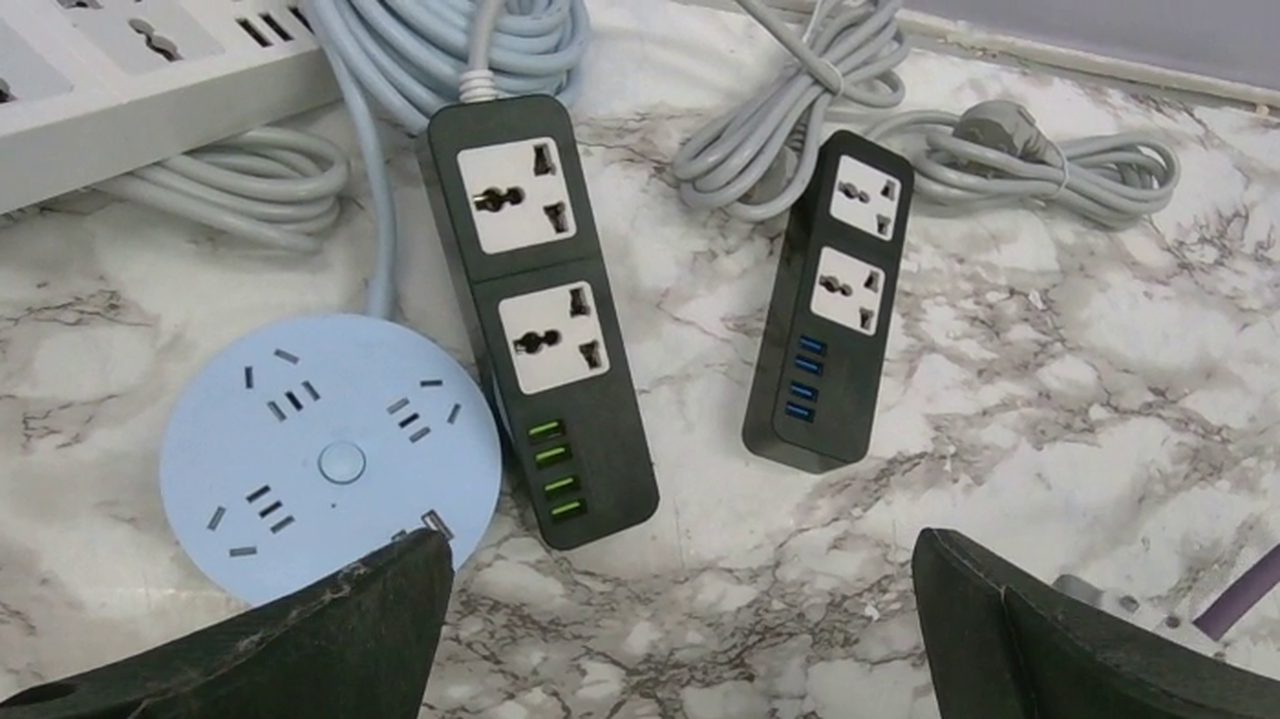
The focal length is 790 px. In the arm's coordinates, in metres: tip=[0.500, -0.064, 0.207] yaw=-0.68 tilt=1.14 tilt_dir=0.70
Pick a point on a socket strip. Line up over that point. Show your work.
Socket strip: at (94, 86)
Going straight down, the gripper lands at: (529, 595)
Offset right in the image: about -0.144 m
Offset up in the image: about 0.140 m
Image right, in the arm's axes = (cos(yaw), sin(yaw)) = (cos(-0.68), sin(-0.68)) = (0.778, -0.629)
Image up, in the arm's axes = (-sin(yaw), cos(yaw)) = (0.629, 0.778)
Move = offset right * image right + offset up * image up = -0.144 * (0.778, -0.629) + 0.140 * (0.629, 0.778) = (-0.024, 0.199) m
Goal = tip + move = (0.500, -0.064) + (-0.024, 0.199) = (0.476, 0.135) m
Length of the move = sqrt((-0.024)^2 + 0.199^2) = 0.200 m
Lined up to begin with (within 0.02 m)? 0.200 >= 0.02, so no
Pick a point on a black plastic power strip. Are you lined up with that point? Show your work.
Black plastic power strip: at (503, 163)
Going straight down, the gripper lands at: (529, 595)
Offset right in the image: about -0.029 m
Offset up in the image: about 0.137 m
Image right, in the arm's axes = (cos(yaw), sin(yaw)) = (cos(-0.68), sin(-0.68)) = (0.778, -0.629)
Image up, in the arm's axes = (-sin(yaw), cos(yaw)) = (0.629, 0.778)
Move = offset right * image right + offset up * image up = -0.029 * (0.778, -0.629) + 0.137 * (0.629, 0.778) = (0.064, 0.125) m
Goal = tip + move = (0.500, -0.064) + (0.064, 0.125) = (0.564, 0.061) m
Length of the move = sqrt(0.064^2 + 0.125^2) = 0.140 m
Lined up (within 0.02 m)? 0.140 >= 0.02, so no
